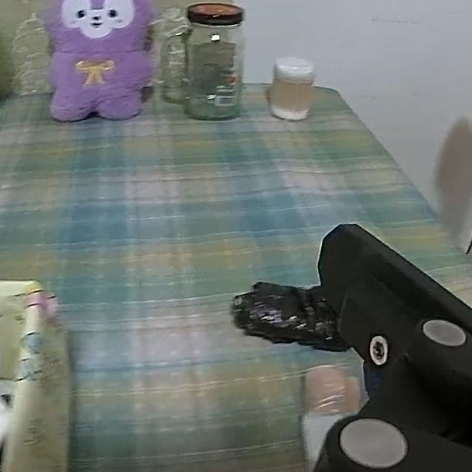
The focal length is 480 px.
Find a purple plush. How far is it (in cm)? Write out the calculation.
Position in the image: (96, 22)
Edge pixels: (49, 38), (146, 34)
Apparent size = √((146 − 49)² + (38 − 34)²) = 97 px
Physical size ≈ 12.3 cm
Depth = focal length × physical size ÷ apparent size = 480 × 12.3 ÷ 97 = 60.9 cm
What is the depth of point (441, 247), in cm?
40.2
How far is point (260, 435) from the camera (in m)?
0.263
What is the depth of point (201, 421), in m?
0.273
